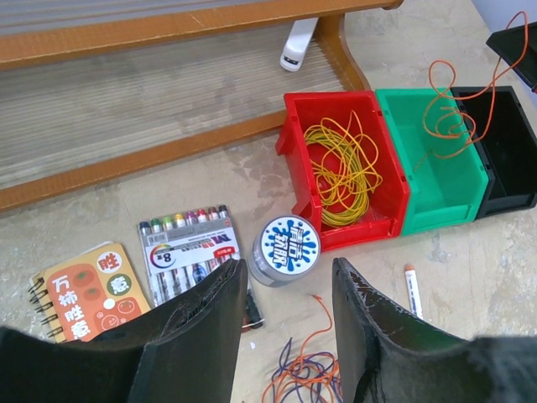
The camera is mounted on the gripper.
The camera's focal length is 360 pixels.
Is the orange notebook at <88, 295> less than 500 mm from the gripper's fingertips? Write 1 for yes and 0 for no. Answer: 1
